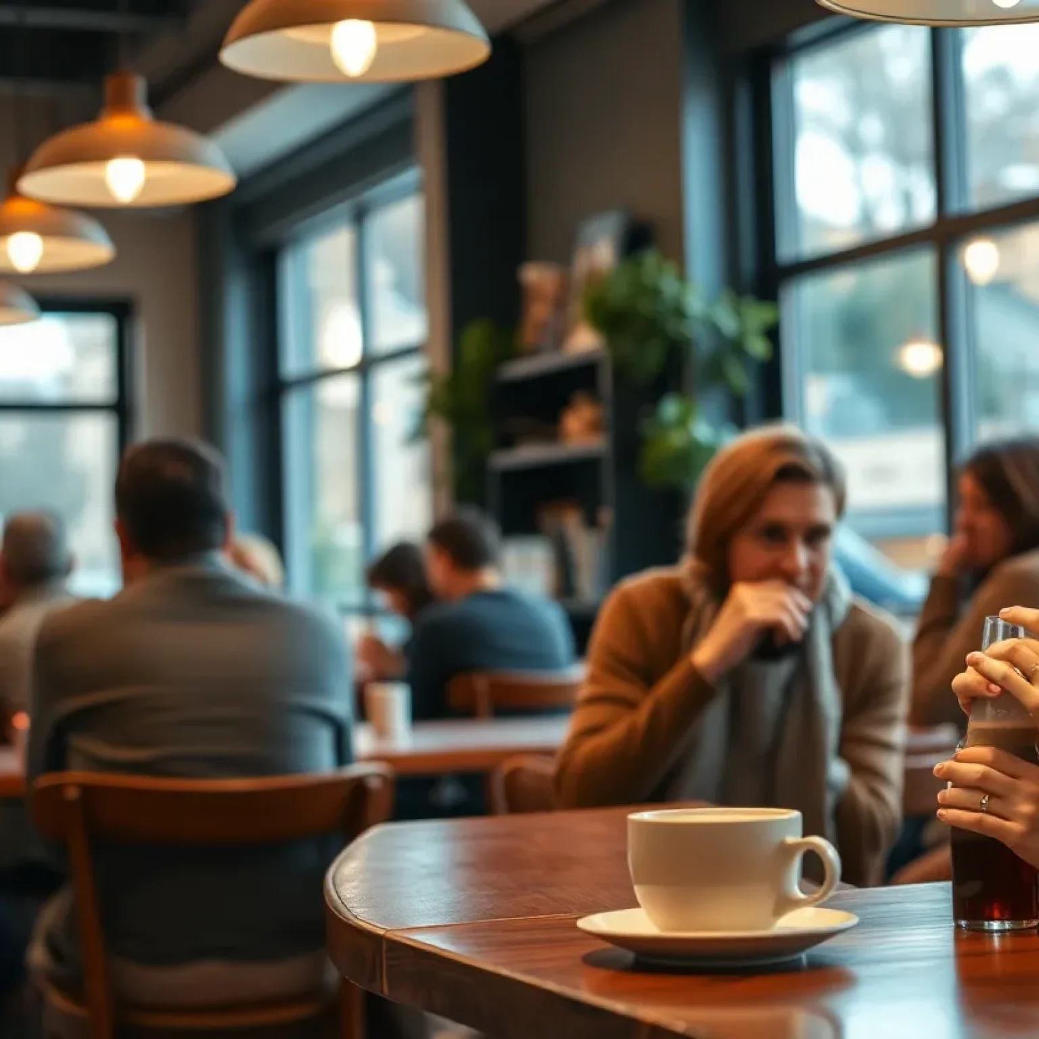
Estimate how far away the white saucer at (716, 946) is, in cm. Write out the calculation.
Edges: (577, 926), (858, 923)
Physical size ~ 16.8 cm
Size in pixels = sqrt((858 - 577)**2 + (926 - 923)**2) = 281 px
Focal length ~ 1860 px
Depth = focal length * physical size / size in pixels = 1860 * 16.8 / 281 = 111.2 cm
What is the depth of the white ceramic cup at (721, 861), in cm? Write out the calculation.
Edges: (628, 870), (840, 870)
Physical size ~ 12.9 cm
Size in pixels = 840 - 628 = 212 px
Depth = focal length * physical size / size in pixels = 1860 * 12.9 / 212 = 113.2 cm
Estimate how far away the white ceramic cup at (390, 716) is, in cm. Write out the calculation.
Edges: (388, 681), (388, 741)
Physical size ~ 12.4 cm
Size in pixels = 741 - 681 = 60 px
Depth = focal length * physical size / size in pixels = 1860 * 12.4 / 60 = 384.4 cm
